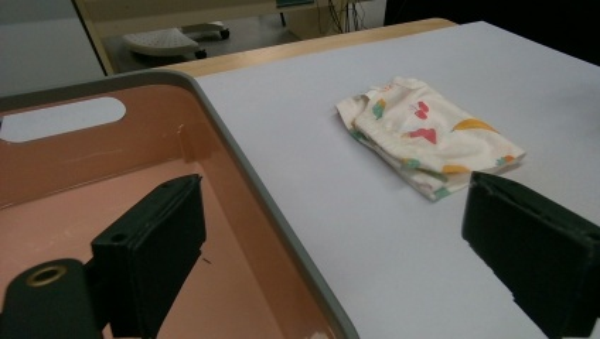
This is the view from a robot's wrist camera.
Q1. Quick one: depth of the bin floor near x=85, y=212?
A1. around 24.5 cm

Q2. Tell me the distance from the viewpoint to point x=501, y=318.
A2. around 20.3 cm

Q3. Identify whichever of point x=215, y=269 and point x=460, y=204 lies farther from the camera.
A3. point x=460, y=204

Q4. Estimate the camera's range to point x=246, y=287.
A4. around 21.0 cm

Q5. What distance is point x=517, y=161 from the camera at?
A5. around 31.5 cm

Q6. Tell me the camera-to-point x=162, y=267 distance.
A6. around 7.0 cm

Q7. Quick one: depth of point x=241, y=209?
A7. around 19.5 cm

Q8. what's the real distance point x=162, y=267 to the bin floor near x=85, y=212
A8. around 22.5 cm

